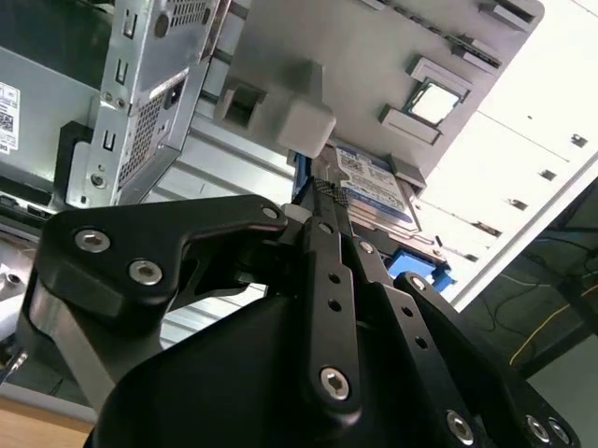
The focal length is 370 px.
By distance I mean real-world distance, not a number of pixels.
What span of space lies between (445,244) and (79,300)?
0.418 m

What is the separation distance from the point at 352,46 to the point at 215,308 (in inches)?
14.18

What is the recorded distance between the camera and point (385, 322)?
91mm

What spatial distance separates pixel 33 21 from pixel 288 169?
0.241 m

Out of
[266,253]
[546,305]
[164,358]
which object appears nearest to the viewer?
[164,358]

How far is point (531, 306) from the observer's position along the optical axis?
1547 millimetres

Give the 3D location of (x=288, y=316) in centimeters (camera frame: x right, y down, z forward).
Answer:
(-0.2, 2.1, 8.4)

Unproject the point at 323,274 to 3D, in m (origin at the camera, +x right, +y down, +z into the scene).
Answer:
(0.007, 0.013, 0.093)

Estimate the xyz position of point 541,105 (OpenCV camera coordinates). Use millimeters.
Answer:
(227, -109, 340)

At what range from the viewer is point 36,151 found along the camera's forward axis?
0.212m

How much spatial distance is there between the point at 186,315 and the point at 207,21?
0.377 m

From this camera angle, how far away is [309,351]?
0.067m

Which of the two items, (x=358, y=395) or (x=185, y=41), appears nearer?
(x=358, y=395)

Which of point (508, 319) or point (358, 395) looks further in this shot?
point (508, 319)

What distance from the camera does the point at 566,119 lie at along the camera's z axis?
0.347 metres

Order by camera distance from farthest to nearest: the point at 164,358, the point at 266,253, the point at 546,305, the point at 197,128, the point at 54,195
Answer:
the point at 546,305
the point at 197,128
the point at 54,195
the point at 266,253
the point at 164,358

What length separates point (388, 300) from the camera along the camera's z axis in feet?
0.314

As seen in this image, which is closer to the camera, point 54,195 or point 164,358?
point 164,358

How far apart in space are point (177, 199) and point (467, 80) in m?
0.312

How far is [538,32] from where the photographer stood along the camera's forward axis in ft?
1.012

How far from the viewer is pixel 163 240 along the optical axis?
82 millimetres

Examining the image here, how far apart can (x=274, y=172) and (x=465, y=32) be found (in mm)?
211

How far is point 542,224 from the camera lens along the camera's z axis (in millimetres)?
405
